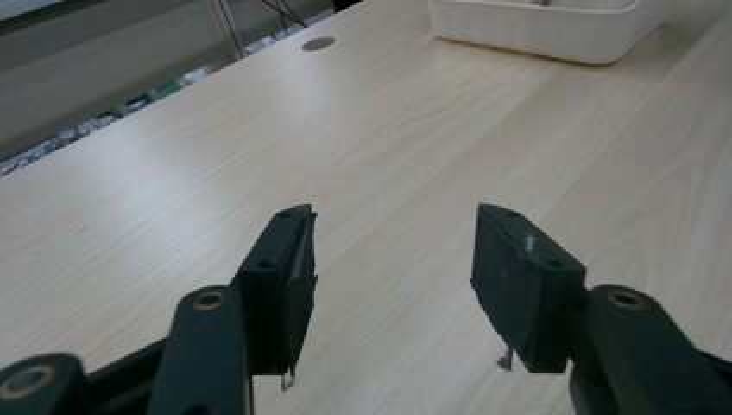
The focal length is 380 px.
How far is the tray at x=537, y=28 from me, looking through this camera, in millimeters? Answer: I'd estimate 351 mm.
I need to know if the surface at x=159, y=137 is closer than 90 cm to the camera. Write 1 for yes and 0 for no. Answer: 1
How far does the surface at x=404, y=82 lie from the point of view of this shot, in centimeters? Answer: Roughly 39.0 cm.
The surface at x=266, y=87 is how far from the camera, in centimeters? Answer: That's 44.5 cm.
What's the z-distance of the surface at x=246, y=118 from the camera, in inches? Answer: Depth: 15.6 in.
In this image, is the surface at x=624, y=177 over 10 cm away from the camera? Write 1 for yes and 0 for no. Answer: 1
